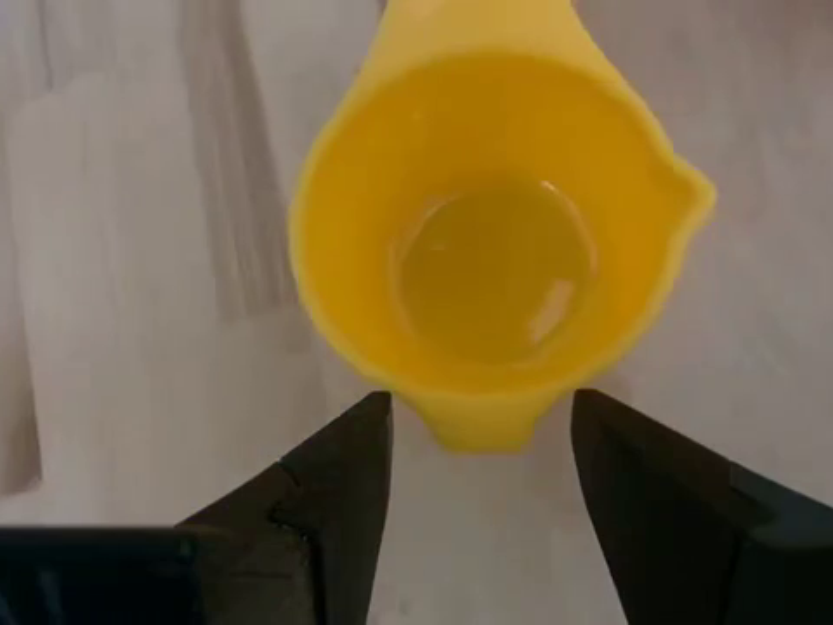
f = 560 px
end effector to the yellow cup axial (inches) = 2.0
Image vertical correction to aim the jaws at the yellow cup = up
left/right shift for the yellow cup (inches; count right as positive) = 0.3
